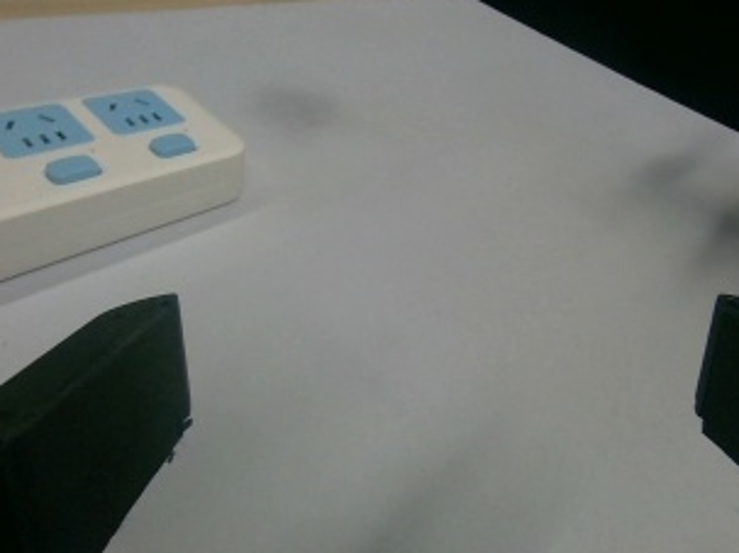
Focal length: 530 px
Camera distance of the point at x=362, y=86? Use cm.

approx. 38.8 cm

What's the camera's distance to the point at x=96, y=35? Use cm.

approx. 35.5 cm

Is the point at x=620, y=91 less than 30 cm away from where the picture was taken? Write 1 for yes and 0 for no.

0

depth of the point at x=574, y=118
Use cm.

approx. 43.4 cm

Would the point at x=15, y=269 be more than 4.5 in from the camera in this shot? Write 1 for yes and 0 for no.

1

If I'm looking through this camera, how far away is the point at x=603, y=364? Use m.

approx. 0.240 m

